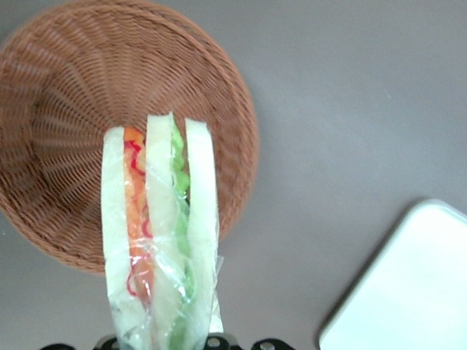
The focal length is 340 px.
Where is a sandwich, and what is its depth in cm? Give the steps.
Pixel: (162, 241)
Edges: (103, 254), (217, 248)
Span in the image = sqrt((217 - 103)^2 + (254 - 248)^2) = 114 px
Actual span ≈ 4.2 cm
Depth = focal length * actual span / span in the image = 340 * 4.2 / 114 = 12.5 cm
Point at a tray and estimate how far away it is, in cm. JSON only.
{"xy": [422, 309], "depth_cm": 46.6}
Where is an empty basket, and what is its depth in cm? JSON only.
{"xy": [60, 101], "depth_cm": 37.7}
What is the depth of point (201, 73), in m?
0.361
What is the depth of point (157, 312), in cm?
10.9
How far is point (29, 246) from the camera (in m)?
0.431
